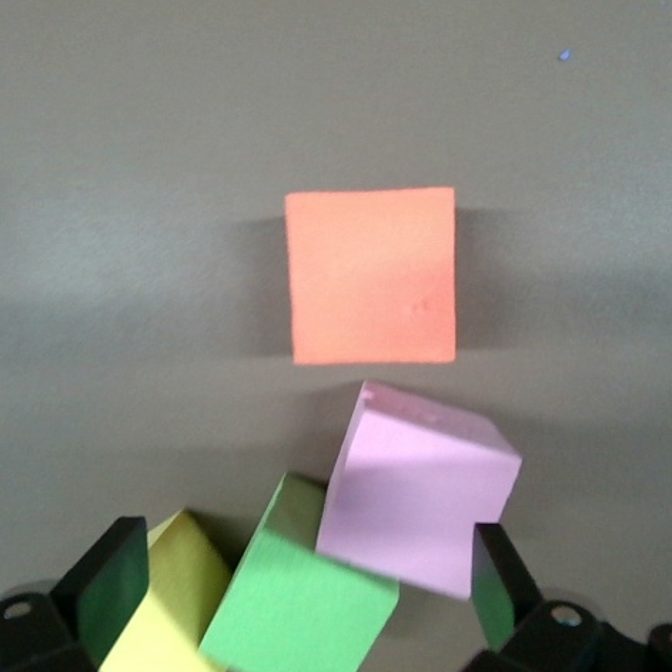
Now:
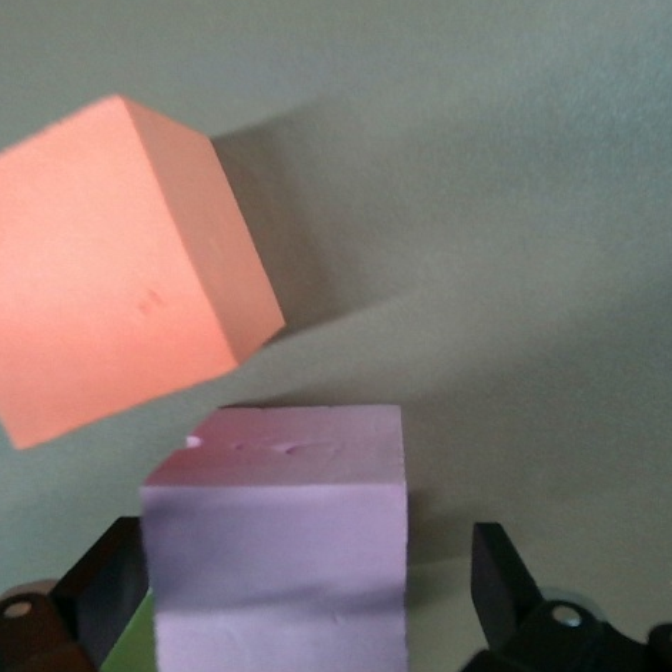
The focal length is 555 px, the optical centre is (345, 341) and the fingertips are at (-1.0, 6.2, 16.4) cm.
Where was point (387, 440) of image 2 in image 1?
[495, 434]
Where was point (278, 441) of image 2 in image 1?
[426, 412]
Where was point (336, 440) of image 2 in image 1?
[463, 424]
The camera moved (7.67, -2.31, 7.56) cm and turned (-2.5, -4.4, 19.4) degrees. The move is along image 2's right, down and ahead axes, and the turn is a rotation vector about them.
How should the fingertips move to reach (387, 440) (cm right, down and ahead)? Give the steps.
Same point in image 1: (495, 434)
Lens distortion: small
Corrected for the turn = (495, 434) rotated by (2.5, 4.4, -19.4) degrees = (559, 348)
Disparity in x = 559 - 387 = 172 px
Pixels from centre = 559 - 345 = 214 px
Depth = (focal length * move right - pixels from centre * move ahead) / disparity = (555 * 7.67 - 214 * 7.56) / 172 = (4256.85 - 1617.84) / 172 = 2639.01 / 172 = 15.3 cm
Right of the camera = (x - centre x) * depth / focal length = (387 - 345) * 15.3 / 555 = 1.2 cm
Down from the camera = (y - centre y) * depth / focal length = (440 - 341) * 15.3 / 555 = 2.7 cm
Offset = (right, down, depth) - fingertips = (1.2, 2.7, 15.3) - (-1.0, 6.2, 16.4) = (2.2, -3.5, -1.1) cm
Between the fingers? no
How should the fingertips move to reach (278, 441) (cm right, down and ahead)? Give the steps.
Same point in image 1: (426, 412)
Lens distortion: small
Corrected for the turn = (426, 412) rotated by (2.5, 4.4, -19.4) degrees = (484, 350)
Disparity in x = 484 - 278 = 206 px
Pixels from centre = 484 - 345 = 139 px
Depth = (focal length * move right - pixels from centre * move ahead) / disparity = (555 * 7.67 - 139 * 7.56) / 206 = (4256.85 - 1050.84) / 206 = 3206.01 / 206 = 15.6 cm
Right of the camera = (x - centre x) * depth / focal length = (278 - 345) * 15.6 / 555 = -1.9 cm
Down from the camera = (y - centre y) * depth / focal length = (441 - 341) * 15.6 / 555 = 2.8 cm
Offset = (right, down, depth) - fingertips = (-1.9, 2.8, 15.6) - (-1.0, 6.2, 16.4) = (-0.9, -3.4, -0.8) cm
Between the fingers? no
